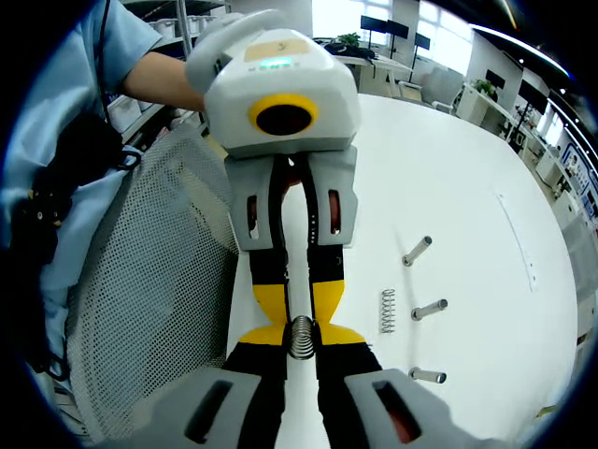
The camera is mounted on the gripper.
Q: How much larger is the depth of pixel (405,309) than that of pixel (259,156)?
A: 9.3 centimeters
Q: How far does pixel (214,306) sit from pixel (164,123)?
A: 190.5 centimeters
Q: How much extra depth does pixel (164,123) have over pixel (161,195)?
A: 109.1 centimeters
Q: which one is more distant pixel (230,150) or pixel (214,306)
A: Pixel (214,306)
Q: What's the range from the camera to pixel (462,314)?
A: 19.2 centimeters
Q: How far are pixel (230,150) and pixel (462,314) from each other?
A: 32.5 centimeters
